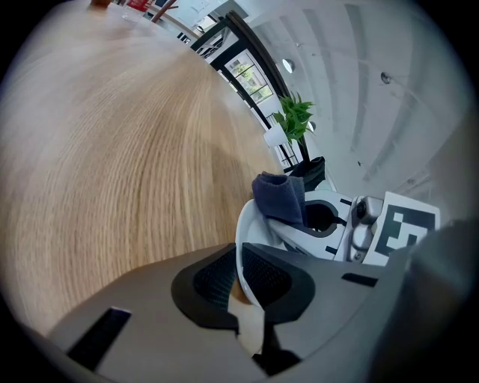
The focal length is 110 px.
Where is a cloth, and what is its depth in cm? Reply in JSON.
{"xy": [278, 196], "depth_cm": 12.2}
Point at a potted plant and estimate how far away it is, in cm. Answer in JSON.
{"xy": [293, 124], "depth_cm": 41.5}
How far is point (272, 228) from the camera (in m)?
0.149
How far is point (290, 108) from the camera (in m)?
0.389
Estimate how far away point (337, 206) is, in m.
0.116
